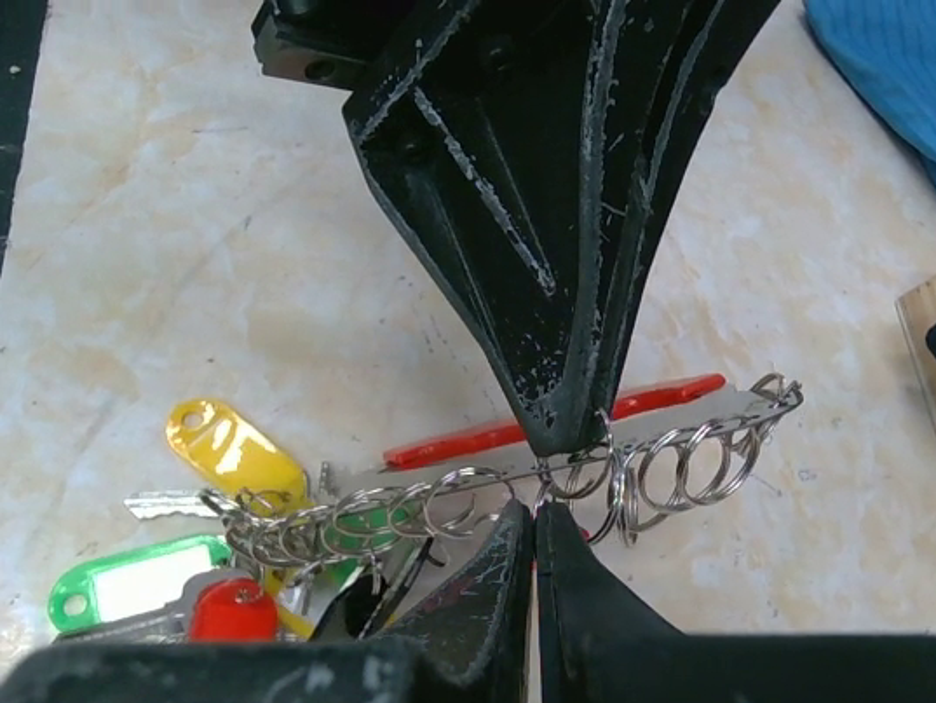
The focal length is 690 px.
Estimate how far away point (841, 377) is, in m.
0.346
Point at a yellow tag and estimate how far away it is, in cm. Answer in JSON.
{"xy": [211, 435], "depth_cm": 21.9}
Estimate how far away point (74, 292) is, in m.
0.218
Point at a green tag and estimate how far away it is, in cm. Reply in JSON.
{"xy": [110, 588], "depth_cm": 19.5}
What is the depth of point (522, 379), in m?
0.149
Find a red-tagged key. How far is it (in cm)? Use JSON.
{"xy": [234, 611], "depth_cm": 19.4}
